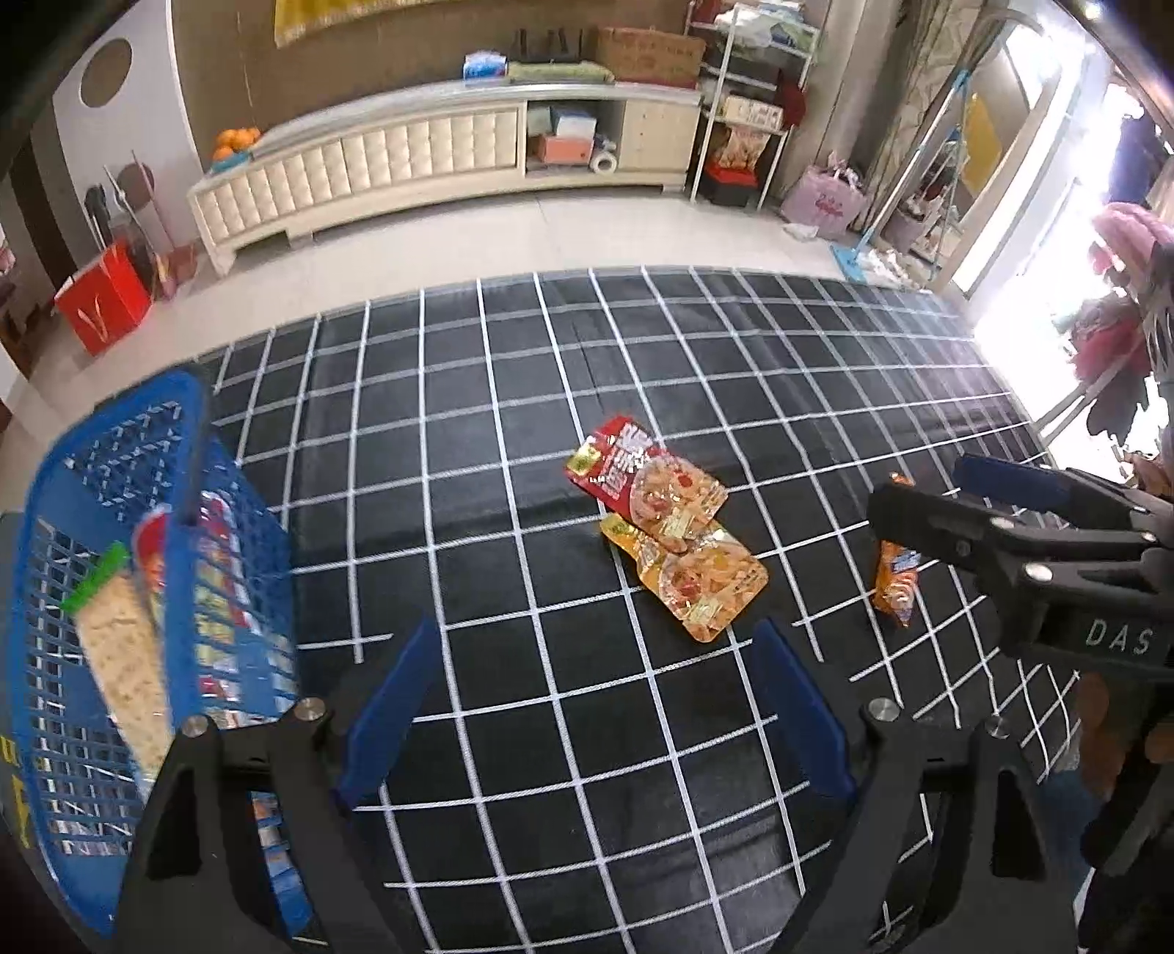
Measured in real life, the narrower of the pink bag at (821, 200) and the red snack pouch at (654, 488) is the red snack pouch.
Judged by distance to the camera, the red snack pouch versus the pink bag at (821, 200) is closer.
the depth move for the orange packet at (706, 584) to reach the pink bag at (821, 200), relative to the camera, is farther
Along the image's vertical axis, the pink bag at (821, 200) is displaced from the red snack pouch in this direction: up.
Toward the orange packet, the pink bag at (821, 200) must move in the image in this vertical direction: down.
